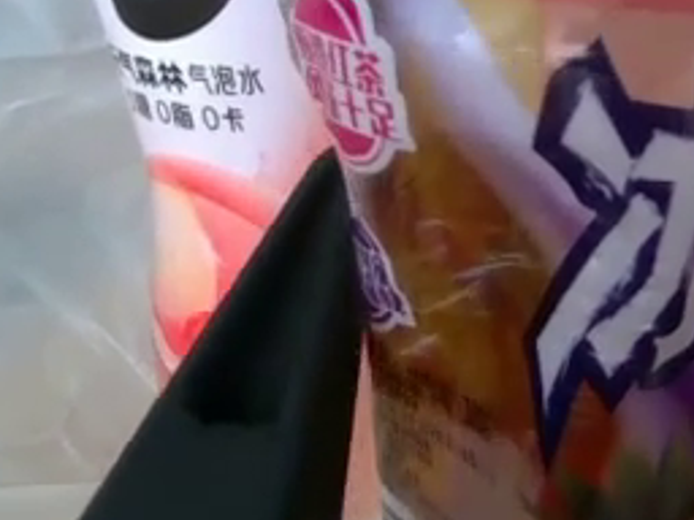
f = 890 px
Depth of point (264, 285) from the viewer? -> Looks like 99 millimeters.
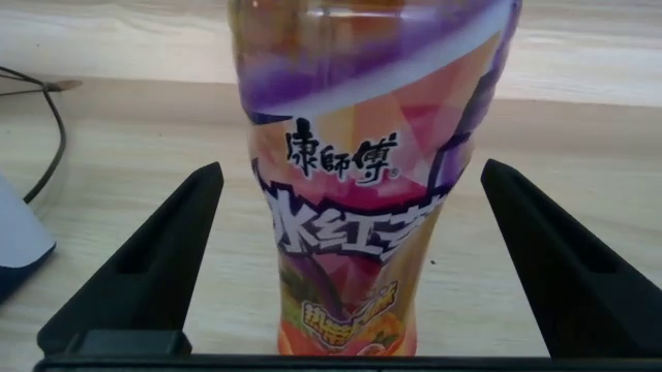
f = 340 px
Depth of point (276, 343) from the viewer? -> Looks like 183 millimeters.
